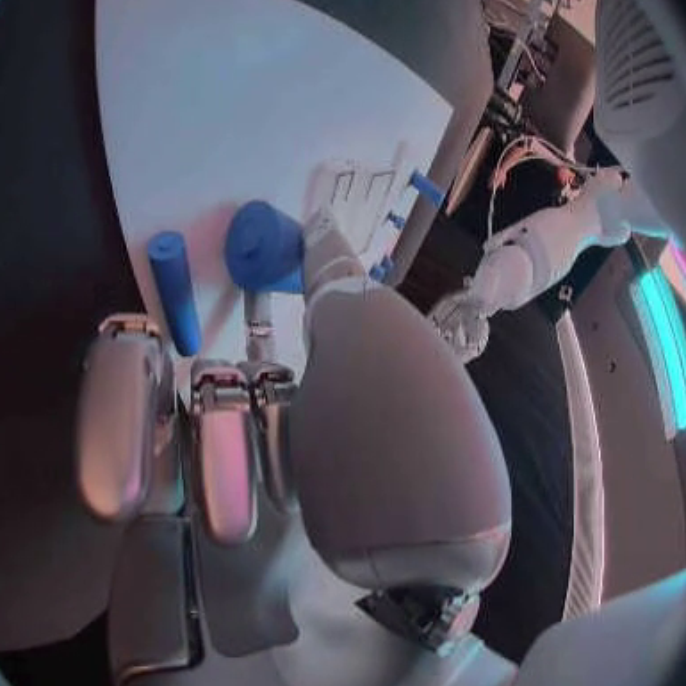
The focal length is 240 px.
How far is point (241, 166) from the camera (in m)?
0.09
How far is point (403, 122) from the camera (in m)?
0.17
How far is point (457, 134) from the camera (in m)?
0.34
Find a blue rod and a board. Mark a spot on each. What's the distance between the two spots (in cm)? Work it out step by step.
Blue rod: at (173, 287), depth ≈ 8.0 cm
Board: at (230, 88), depth ≈ 6.7 cm
Gap across the image ≈ 6.2 cm
Depth gap = 8.0 - 6.7 = 1.3 cm
Straight-line distance = sqrt(gap across the image^2 + depth gap^2) = sqrt(6.2^2 + 1.3^2) = 6.3 cm
